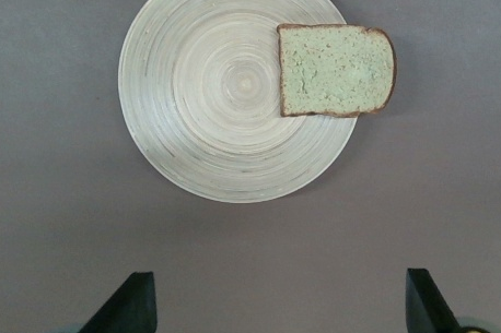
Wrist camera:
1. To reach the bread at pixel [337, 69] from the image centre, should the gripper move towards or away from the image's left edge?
away from
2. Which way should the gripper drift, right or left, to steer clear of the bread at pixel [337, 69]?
left
